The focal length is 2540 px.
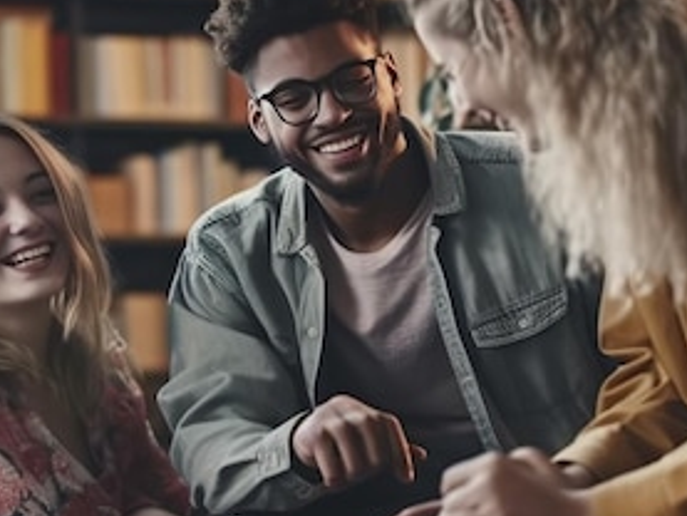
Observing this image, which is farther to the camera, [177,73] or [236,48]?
[177,73]

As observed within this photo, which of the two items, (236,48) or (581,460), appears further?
(236,48)

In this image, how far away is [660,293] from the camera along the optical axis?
258 centimetres

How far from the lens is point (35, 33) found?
645 cm

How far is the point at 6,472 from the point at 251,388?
1.51 ft

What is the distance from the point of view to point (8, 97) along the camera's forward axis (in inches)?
253

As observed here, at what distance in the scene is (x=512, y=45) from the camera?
2.46 m

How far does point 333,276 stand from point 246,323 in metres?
0.14

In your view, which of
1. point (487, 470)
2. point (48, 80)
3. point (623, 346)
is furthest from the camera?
point (48, 80)

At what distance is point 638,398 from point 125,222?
3.95 metres

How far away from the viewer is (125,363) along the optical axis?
3.44m

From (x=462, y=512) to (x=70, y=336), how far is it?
1.05 metres

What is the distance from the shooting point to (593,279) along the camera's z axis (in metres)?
3.38

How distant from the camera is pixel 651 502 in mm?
2255

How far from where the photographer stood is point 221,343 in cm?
344

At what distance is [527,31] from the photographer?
8.06 ft

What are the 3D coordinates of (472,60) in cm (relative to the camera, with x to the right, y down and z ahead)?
(13, -19, 251)

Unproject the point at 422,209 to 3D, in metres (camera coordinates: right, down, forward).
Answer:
(0.11, -0.07, 3.48)

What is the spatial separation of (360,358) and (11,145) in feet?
1.80

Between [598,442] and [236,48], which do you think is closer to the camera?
[598,442]

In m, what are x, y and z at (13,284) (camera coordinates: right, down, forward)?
(-0.42, 0.03, 3.19)

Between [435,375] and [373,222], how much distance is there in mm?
242

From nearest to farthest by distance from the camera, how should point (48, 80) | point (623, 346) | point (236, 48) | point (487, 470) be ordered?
point (487, 470), point (623, 346), point (236, 48), point (48, 80)
